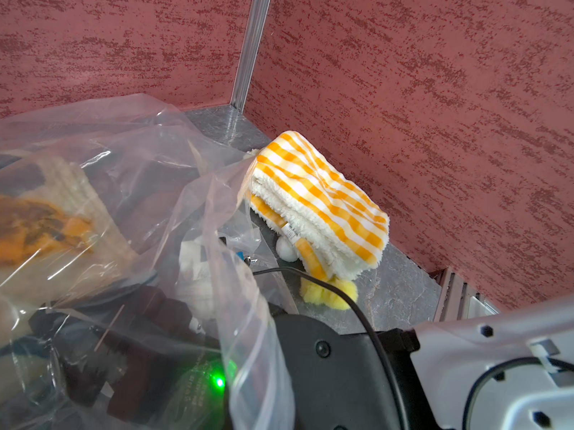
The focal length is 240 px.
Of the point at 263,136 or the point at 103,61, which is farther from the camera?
the point at 263,136

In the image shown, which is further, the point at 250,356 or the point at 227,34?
the point at 227,34

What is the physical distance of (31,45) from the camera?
34.0 centimetres

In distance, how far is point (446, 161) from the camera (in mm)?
535

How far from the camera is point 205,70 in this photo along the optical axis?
61.8 centimetres

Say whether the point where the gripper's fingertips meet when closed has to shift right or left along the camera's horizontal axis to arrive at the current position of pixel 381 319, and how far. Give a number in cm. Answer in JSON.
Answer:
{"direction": "right", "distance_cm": 16.9}

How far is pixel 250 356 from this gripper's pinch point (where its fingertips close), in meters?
0.019

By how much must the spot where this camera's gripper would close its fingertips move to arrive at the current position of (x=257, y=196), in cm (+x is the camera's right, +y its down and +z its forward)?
(-4.7, -8.0, 33.8)

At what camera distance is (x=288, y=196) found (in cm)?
38.6

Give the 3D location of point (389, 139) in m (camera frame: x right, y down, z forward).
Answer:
(0.231, -0.163, 0.581)

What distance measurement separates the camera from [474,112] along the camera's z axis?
1.578ft

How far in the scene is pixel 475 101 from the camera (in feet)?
1.558

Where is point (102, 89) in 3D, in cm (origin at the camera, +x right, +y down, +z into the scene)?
(-37.8, -24.0, 45.4)

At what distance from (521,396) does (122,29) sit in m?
0.650

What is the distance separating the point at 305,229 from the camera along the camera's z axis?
1.242 feet

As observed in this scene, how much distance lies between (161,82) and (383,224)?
1.856ft

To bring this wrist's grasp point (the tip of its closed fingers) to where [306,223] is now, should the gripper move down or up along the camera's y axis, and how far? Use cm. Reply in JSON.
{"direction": "up", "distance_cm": 3.8}

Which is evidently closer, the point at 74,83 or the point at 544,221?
the point at 74,83

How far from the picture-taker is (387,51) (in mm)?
521

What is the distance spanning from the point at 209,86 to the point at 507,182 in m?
0.711

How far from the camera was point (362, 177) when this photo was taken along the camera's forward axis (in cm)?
65.1

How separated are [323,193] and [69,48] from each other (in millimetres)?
495

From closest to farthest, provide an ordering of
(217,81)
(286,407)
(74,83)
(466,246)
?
(286,407), (74,83), (466,246), (217,81)

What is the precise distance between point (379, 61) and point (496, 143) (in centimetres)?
26.6

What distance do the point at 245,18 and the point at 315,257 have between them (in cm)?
61.8

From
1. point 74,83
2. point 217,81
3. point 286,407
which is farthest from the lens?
point 217,81

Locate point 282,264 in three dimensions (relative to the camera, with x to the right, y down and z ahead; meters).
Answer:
(-0.010, 0.080, 0.418)
